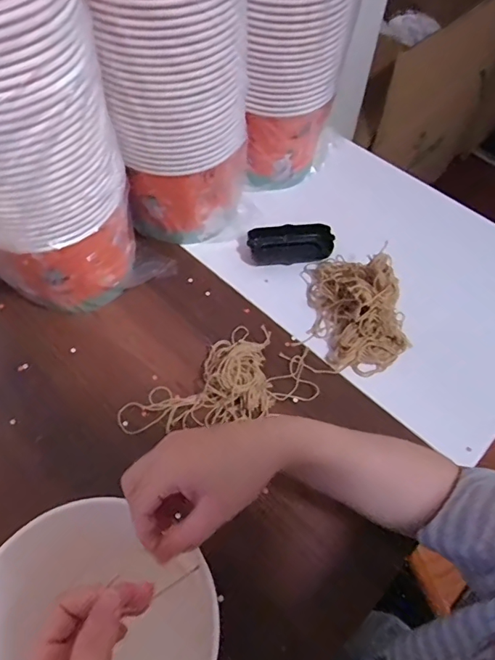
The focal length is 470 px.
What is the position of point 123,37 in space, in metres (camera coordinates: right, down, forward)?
(-0.106, -0.249, 0.398)

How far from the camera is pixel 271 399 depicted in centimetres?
52.0

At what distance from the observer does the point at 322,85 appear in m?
0.573

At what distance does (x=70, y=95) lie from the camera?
14.09 inches

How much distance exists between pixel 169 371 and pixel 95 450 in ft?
0.383

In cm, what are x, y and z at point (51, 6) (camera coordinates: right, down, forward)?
(-12.9, -21.4, 31.0)

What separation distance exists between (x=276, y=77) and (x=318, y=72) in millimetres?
51

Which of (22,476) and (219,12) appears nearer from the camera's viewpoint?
(219,12)

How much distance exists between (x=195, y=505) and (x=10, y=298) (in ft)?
1.397

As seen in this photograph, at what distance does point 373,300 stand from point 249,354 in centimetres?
15.4

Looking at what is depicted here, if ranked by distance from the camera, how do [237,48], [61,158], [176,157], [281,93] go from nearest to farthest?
1. [61,158]
2. [237,48]
3. [176,157]
4. [281,93]

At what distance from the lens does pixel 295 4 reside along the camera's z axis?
479 mm

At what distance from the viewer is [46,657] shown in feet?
0.799

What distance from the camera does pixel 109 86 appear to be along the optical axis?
0.436m

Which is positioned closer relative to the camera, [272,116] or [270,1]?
[270,1]

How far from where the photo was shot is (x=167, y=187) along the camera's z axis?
1.758 feet

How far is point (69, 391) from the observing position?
0.531 m

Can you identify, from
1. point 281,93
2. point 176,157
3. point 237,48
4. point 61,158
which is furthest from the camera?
point 281,93

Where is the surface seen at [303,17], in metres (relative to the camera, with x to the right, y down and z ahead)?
(0.059, -0.328, 0.491)

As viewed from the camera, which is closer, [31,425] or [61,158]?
[61,158]

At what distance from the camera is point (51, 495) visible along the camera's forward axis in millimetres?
472

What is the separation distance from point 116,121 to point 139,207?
143 mm

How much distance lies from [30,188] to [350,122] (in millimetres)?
945
